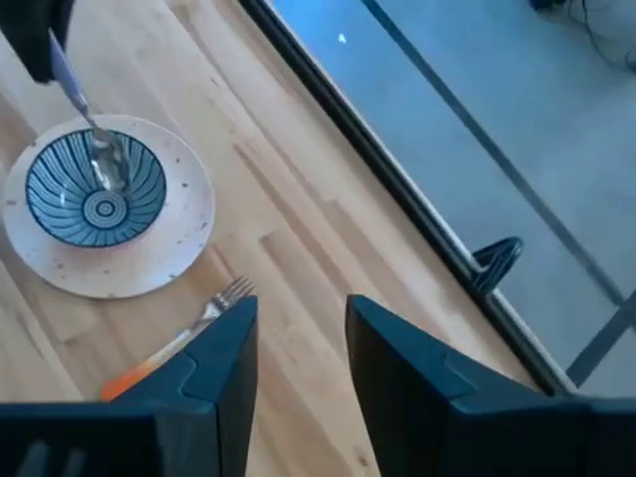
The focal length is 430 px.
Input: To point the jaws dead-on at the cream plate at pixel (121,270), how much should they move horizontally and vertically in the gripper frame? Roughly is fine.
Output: The sideways and vertical offset from the gripper's axis to the cream plate at pixel (121,270) is 15 centimetres to the left and 12 centimetres down.
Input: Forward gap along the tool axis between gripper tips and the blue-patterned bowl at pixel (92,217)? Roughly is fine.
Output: 31 centimetres forward.
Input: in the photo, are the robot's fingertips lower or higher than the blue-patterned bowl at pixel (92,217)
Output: In the photo, the robot's fingertips appear lower than the blue-patterned bowl at pixel (92,217).
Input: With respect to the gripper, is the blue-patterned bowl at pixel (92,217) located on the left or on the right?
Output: Left, I think.
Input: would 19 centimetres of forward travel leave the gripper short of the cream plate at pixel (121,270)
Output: yes
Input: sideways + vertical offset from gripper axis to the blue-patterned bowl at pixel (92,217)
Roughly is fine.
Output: You'd move 18 centimetres to the left and 7 centimetres down.
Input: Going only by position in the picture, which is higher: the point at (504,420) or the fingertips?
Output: In the picture, the fingertips appear higher than the point at (504,420).
